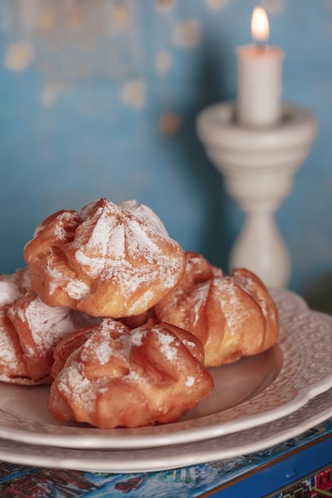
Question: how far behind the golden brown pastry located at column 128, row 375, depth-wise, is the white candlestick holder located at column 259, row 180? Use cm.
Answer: 28.9cm

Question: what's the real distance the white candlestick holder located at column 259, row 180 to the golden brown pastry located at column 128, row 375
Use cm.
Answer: 32.3cm

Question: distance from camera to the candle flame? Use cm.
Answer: 86.1cm

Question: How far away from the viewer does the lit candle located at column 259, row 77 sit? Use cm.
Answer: 88.7cm

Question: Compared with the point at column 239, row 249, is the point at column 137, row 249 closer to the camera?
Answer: Yes

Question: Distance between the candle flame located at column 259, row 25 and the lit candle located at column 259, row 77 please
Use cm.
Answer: 4.2cm

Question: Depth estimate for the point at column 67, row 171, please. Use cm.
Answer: 99.4cm

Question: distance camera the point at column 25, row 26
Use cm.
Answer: 94.3cm

